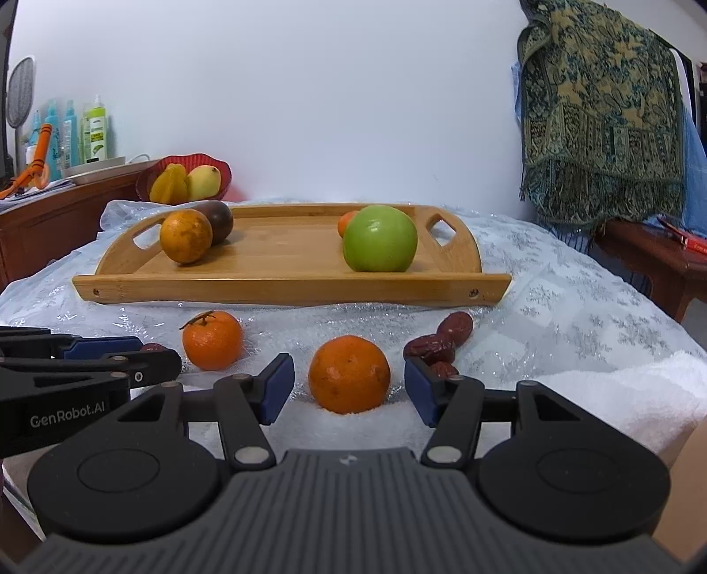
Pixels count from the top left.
[request] If the green fruit at pixel [381, 236] stays put and the dark fruit at pixel [217, 212] is nudged sideways toward it, is the dark fruit at pixel [217, 212] nudged left or right?
Options: right | left
[reply] right
[request] Moving the center of a region of interest from the small orange fruit at pixel [349, 371] over to the dark fruit at pixel [217, 212], is the horizontal move to the left or right?
Options: left | right
[reply] left
[request] If a flash went off at the camera, which object would its light reach last, the small orange fruit at pixel [349, 371] or the dark fruit at pixel [217, 212]?
Options: the dark fruit | the small orange fruit
[reply] the dark fruit
[request] Does the dark fruit at pixel [217, 212] miss out on being the less distant of it and the small orange fruit at pixel [349, 371] from the lens?
Options: yes | no
[reply] yes
